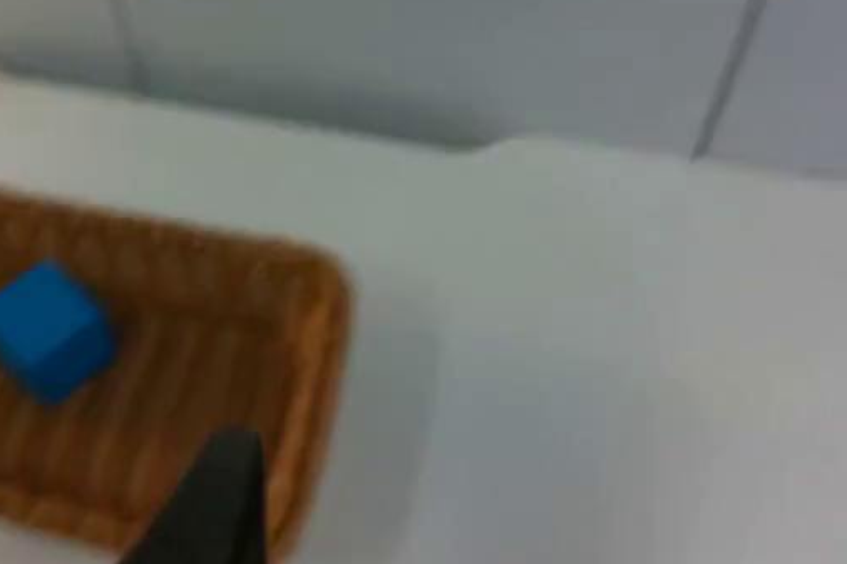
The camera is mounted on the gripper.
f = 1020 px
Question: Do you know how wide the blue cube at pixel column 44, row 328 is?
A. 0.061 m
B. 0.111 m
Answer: A

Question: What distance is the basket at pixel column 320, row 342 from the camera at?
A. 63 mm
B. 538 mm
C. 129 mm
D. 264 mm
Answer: B

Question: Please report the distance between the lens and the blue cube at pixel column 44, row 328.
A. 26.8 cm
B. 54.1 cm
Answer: B

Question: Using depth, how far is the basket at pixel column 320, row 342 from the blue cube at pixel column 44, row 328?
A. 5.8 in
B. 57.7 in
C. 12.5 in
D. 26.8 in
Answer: A

